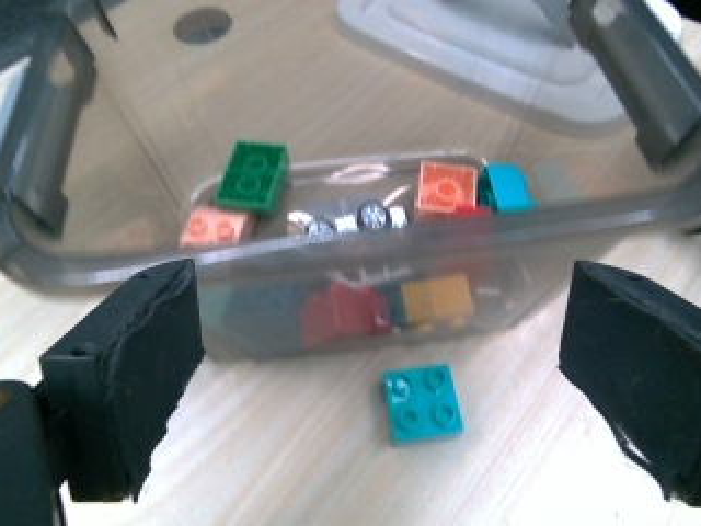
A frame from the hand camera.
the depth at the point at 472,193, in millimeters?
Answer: 269 millimeters
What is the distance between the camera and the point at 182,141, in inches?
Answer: 11.1 inches
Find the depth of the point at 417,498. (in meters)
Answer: 0.217 meters
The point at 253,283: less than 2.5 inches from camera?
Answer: No
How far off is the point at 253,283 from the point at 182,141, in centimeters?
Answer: 18.3 centimeters
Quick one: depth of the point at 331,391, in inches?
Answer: 9.5 inches
